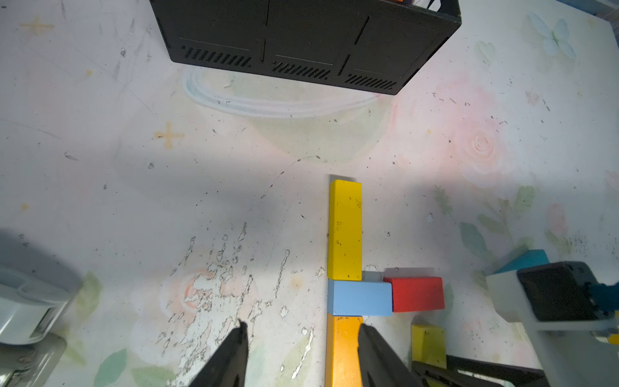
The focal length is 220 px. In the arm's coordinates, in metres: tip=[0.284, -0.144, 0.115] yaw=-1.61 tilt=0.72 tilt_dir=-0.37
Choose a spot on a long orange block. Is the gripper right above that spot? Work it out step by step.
Long orange block: at (343, 352)
Going straight down, the gripper lands at: (271, 287)
Gap right in the picture ~ 0.061 m
Gap up in the picture ~ -0.051 m
Picture right, in the arm's axes = (cos(yaw), sin(yaw)) = (cos(-1.61), sin(-1.61)) = (-0.039, -0.999)
Picture up, in the arm's axes = (-sin(yaw), cos(yaw)) = (0.999, -0.039)
Move = gap right * picture right + gap up * picture up = 0.061 * (-0.039, -0.999) + (-0.051) * (0.999, -0.039) = (-0.053, -0.059) m
Target = tip + move = (0.284, -0.144) + (-0.053, -0.059) = (0.231, -0.203) m
Distance to move = sqrt((-0.053)**2 + (-0.059)**2) = 0.079 m
Lined up (within 0.02 m)? 0.079 >= 0.02, so no
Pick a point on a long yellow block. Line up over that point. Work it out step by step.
Long yellow block: at (344, 231)
Going straight down, the gripper lands at: (271, 287)
Gap right in the picture ~ 0.065 m
Gap up in the picture ~ 0.048 m
Picture right, in the arm's axes = (cos(yaw), sin(yaw)) = (cos(-1.61), sin(-1.61)) = (-0.039, -0.999)
Picture up, in the arm's axes = (-sin(yaw), cos(yaw)) = (0.999, -0.039)
Move = gap right * picture right + gap up * picture up = 0.065 * (-0.039, -0.999) + 0.048 * (0.999, -0.039) = (0.045, -0.067) m
Target = tip + move = (0.284, -0.144) + (0.045, -0.067) = (0.329, -0.211) m
Distance to move = sqrt(0.045**2 + (-0.067)**2) = 0.081 m
Lined up to begin with (within 0.02 m)? 0.081 >= 0.02, so no
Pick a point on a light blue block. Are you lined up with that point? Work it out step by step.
Light blue block: at (360, 298)
Going straight down, the gripper lands at: (271, 287)
Gap right in the picture ~ 0.078 m
Gap up in the picture ~ -0.009 m
Picture right, in the arm's axes = (cos(yaw), sin(yaw)) = (cos(-1.61), sin(-1.61)) = (-0.039, -0.999)
Picture up, in the arm's axes = (-sin(yaw), cos(yaw)) = (0.999, -0.039)
Move = gap right * picture right + gap up * picture up = 0.078 * (-0.039, -0.999) + (-0.009) * (0.999, -0.039) = (-0.012, -0.078) m
Target = tip + move = (0.284, -0.144) + (-0.012, -0.078) = (0.272, -0.222) m
Distance to move = sqrt((-0.012)**2 + (-0.078)**2) = 0.079 m
Lined up (within 0.02 m)? 0.079 >= 0.02, so no
